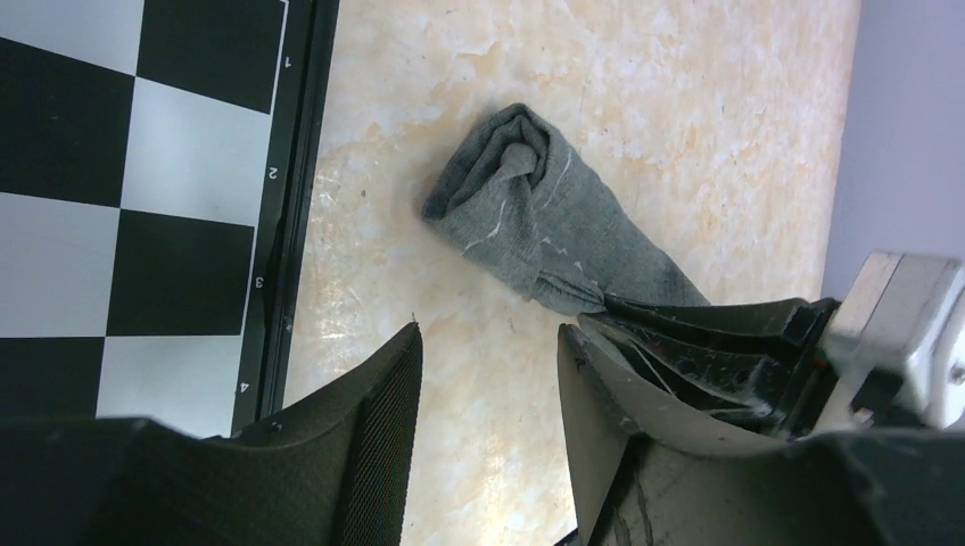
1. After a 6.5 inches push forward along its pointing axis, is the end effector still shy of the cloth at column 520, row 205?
No
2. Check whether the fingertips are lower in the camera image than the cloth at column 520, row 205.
Yes
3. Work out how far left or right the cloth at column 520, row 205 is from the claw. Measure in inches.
Right 0.6 inches
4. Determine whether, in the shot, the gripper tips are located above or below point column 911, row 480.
Above
